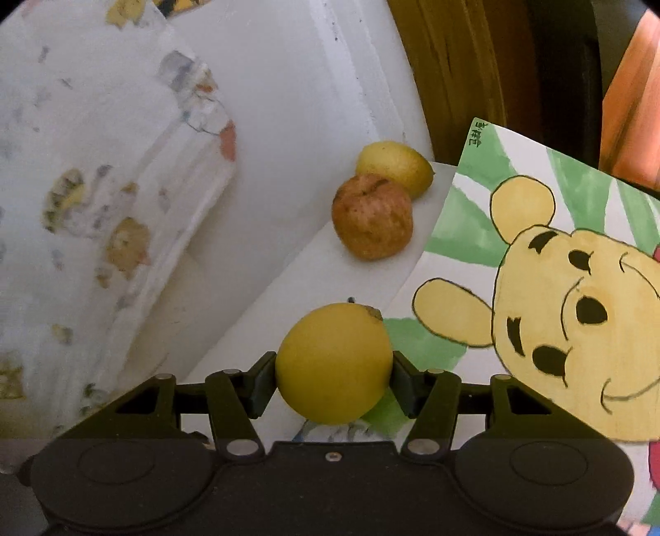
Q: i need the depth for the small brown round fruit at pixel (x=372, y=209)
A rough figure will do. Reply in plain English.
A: About 8 in from the camera.
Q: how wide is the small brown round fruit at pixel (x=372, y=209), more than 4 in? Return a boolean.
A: false
